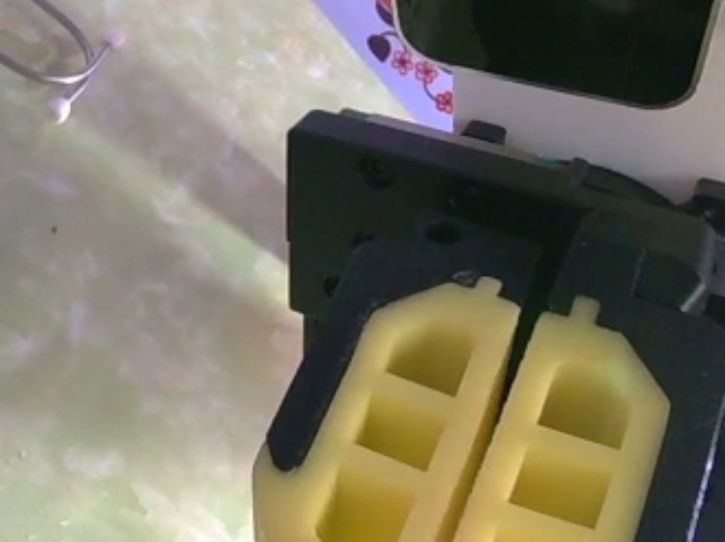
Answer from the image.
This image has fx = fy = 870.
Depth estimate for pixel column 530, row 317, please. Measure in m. 0.126 m
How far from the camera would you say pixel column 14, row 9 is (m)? 0.449 m
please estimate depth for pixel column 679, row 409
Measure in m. 0.108 m
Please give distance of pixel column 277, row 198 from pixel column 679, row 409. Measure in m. 0.427 m
